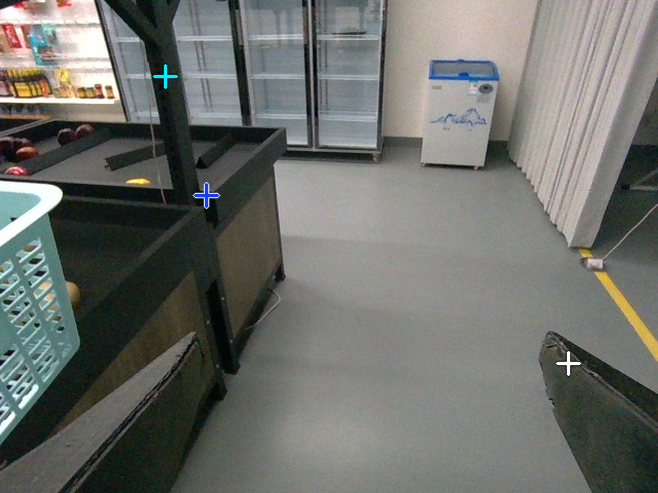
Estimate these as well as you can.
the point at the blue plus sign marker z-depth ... 96.9 centimetres
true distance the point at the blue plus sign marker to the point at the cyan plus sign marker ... 26.9 centimetres
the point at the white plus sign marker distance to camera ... 8.9 centimetres
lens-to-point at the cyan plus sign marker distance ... 82.4 centimetres
